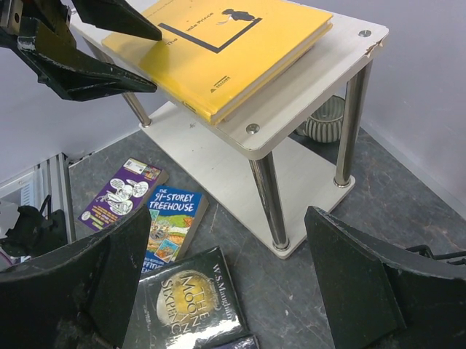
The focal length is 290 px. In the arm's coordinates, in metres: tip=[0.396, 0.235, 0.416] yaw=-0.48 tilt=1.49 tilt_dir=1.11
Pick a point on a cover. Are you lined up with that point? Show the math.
Cover: at (186, 307)
Spot straight below the gripper: (277, 325)
Offset right in the image ≈ -0.150 m
Offset up in the image ≈ 0.029 m
Image right, in the arm's axes = (cos(yaw), sin(yaw)) = (cos(-0.48), sin(-0.48)) = (0.887, -0.462)
Image up, in the arm's axes = (-sin(yaw), cos(yaw)) = (0.462, 0.887)
Move = offset right · image right + offset up · image up = -0.150 · (0.887, -0.462) + 0.029 · (0.462, 0.887) = (-0.120, 0.095) m
Target = tip + move = (0.396, 0.235) + (-0.120, 0.095) = (0.276, 0.330) m
Length of the move = √((-0.120)² + 0.095²) = 0.153 m
Lined up (within 0.02 m)? 0.153 ≥ 0.02, so no
